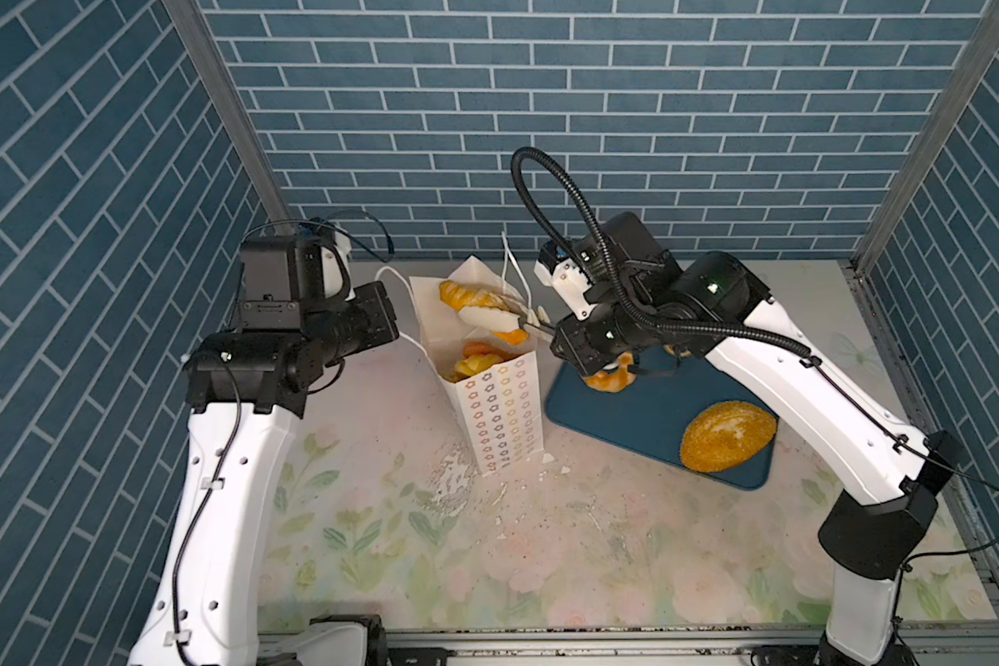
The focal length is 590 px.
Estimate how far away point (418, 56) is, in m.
0.944
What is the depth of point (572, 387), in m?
1.035
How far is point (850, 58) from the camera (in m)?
0.946
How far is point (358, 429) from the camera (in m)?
0.994
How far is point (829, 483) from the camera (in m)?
0.934
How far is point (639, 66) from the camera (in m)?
0.956
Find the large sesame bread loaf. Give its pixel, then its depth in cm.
(723, 435), 92.1 cm
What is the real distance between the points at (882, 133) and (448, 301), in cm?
83.1
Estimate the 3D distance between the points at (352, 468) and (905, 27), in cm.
111.8
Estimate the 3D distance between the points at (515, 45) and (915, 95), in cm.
68.1
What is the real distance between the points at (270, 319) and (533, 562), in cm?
54.1
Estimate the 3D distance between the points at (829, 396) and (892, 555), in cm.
13.6
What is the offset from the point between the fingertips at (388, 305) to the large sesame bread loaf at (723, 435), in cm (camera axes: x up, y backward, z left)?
-20.1, -19.9, -46.8
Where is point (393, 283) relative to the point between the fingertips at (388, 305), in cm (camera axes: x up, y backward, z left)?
2.9, -3.7, 0.5
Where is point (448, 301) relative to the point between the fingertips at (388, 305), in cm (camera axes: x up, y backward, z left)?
0.8, -8.9, -5.6
